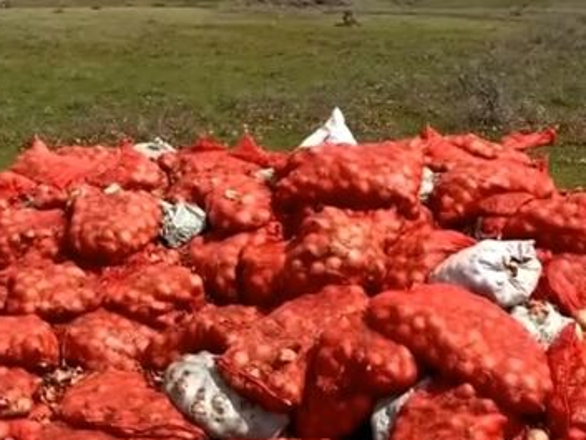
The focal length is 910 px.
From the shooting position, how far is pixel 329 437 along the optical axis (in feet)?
20.3

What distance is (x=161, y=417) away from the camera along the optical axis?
6.25 meters

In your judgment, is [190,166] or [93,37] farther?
[93,37]

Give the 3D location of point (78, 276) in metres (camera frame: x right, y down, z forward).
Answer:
(-1.75, 0.46, 7.52)

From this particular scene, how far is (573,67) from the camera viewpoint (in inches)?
914

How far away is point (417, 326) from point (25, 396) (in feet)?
9.51

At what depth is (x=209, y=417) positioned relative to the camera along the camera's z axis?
20.5 feet

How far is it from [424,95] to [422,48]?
34.5 ft

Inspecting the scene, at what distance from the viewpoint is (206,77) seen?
85.5 ft

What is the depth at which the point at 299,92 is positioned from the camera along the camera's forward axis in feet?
74.3

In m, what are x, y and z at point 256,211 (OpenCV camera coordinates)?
(-0.31, -0.07, 7.85)

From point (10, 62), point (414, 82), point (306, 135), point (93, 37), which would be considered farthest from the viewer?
point (93, 37)

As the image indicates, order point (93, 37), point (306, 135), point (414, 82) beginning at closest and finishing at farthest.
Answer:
point (306, 135), point (414, 82), point (93, 37)

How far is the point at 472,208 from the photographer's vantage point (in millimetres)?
7850

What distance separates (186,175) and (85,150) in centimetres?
188

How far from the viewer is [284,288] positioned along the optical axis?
7.12 meters

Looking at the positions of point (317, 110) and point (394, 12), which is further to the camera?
point (394, 12)

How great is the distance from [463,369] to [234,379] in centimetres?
157

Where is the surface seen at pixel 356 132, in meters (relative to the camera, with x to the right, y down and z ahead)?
(1.29, -1.79, 18.42)

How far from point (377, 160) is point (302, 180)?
2.17 feet

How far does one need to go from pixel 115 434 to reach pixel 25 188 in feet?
11.6

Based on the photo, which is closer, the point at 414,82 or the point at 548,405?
the point at 548,405

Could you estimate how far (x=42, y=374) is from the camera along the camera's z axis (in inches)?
275
